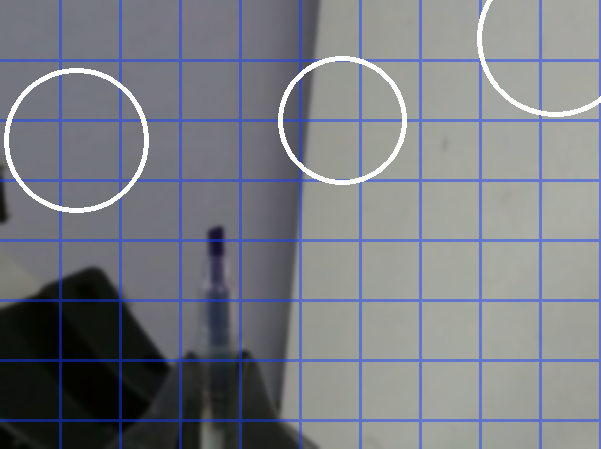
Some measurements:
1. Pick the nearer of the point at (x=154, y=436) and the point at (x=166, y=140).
The point at (x=154, y=436)
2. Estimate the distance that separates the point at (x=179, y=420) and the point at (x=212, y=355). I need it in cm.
Approximately 3.2 centimetres
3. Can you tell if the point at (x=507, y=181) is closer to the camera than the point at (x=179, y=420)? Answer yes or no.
No
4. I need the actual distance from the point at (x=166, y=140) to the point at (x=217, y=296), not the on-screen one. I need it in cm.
Approximately 60.4 centimetres
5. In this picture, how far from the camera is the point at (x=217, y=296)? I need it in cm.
Approximately 13.3 centimetres
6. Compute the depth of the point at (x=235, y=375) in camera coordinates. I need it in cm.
Approximately 13.0 centimetres
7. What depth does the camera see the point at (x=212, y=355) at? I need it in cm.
Approximately 13.4 centimetres
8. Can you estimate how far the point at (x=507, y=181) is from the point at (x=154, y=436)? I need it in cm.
Approximately 44.2 centimetres
